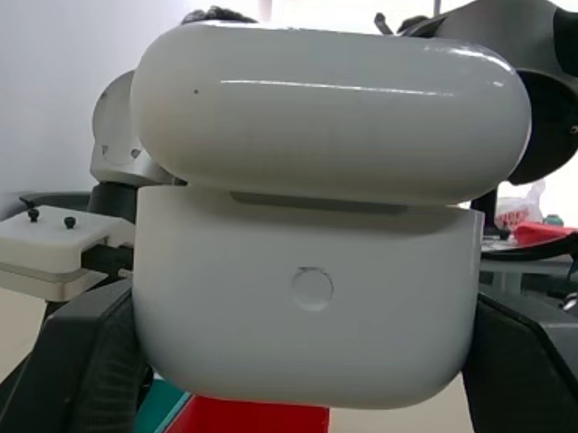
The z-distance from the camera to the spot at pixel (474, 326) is 91 mm.
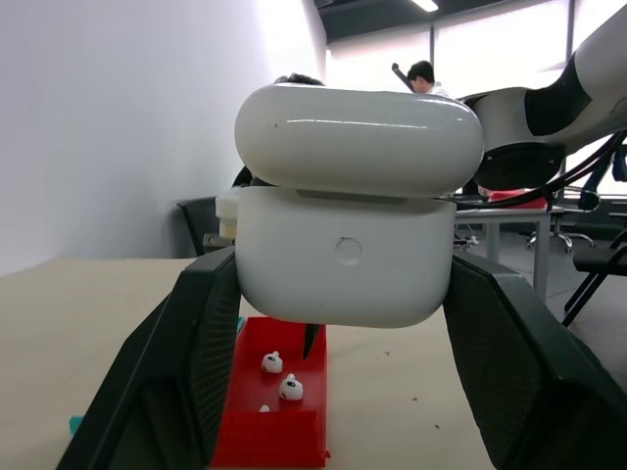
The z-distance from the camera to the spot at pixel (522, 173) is 326 mm.
